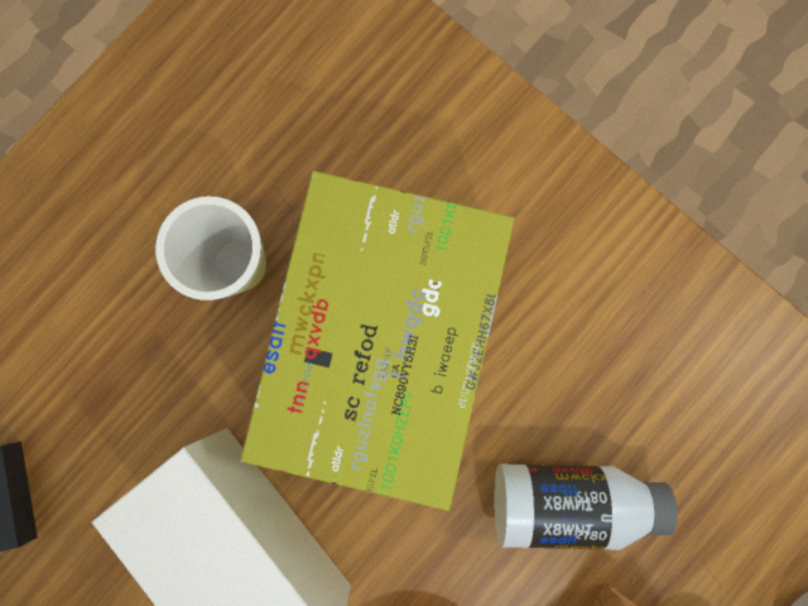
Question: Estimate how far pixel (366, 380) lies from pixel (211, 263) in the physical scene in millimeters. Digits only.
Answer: 148

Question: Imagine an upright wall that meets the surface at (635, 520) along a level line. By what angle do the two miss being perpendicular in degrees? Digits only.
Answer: 28

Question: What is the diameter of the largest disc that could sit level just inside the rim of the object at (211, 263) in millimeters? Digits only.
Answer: 49

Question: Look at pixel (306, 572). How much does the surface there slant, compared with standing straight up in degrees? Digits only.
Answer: 0

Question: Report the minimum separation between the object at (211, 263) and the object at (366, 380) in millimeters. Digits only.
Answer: 21

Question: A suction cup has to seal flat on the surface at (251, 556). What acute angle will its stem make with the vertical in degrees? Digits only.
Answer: 0

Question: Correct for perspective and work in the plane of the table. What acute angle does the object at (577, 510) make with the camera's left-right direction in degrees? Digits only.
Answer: 1

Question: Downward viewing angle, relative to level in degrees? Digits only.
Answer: 86

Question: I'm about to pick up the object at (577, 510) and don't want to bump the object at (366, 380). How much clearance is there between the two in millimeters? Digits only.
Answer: 32

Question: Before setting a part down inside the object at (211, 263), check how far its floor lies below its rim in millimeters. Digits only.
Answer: 61

